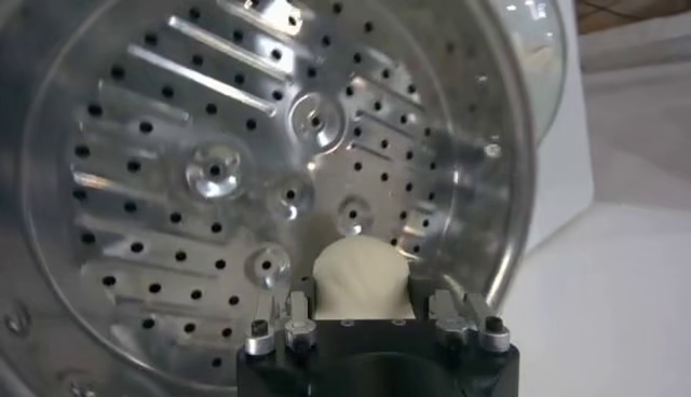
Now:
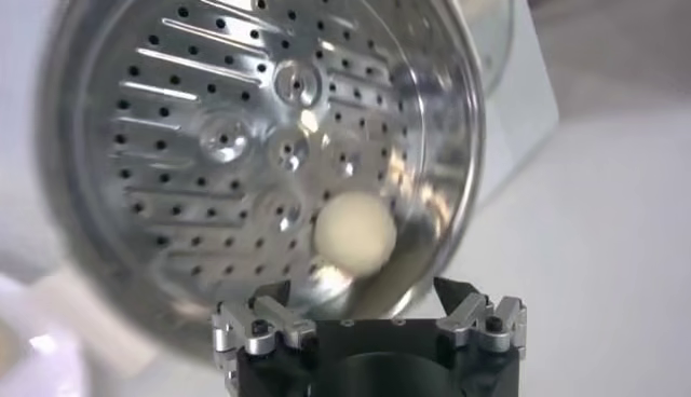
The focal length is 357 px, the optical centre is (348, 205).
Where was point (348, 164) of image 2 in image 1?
[357, 223]
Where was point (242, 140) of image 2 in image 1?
[237, 176]
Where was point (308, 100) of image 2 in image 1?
[325, 142]
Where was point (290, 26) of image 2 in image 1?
[323, 53]
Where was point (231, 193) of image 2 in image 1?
[210, 237]
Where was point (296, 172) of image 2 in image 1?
[295, 223]
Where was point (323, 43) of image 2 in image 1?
[356, 79]
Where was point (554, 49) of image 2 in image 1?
[593, 120]
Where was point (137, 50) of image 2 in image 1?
[129, 47]
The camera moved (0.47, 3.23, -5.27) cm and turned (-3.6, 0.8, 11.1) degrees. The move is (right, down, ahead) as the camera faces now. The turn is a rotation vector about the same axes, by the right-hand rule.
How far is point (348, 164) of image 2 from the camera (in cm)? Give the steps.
In image 1: (357, 223)
Lens distortion: small
Without the rotation = (357, 223) rotated by (3.6, -0.8, -11.1) degrees = (353, 199)
Parallax in y = 199 - 164 = 35 px
Pixels from centre = 199 - 205 = -6 px
Depth = (focal length * move down - pixels from centre * move ahead) / parallax = (357 * 3.23 - (-6) * (-5.27)) / 35 = (1153.11 - 31.62) / 35 = 1121.49 / 35 = 32.0 cm
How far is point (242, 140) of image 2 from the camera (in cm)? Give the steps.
In image 1: (237, 176)
Lens distortion: small
Without the rotation = (237, 176) rotated by (3.6, -0.8, -11.1) degrees = (225, 176)
Parallax in y = 176 - 140 = 36 px
Pixels from centre = 176 - 205 = -29 px
Depth = (focal length * move down - pixels from centre * move ahead) / parallax = (357 * 3.23 - (-29) * (-5.27)) / 36 = (1153.11 - 152.83) / 36 = 1000.28 / 36 = 27.8 cm
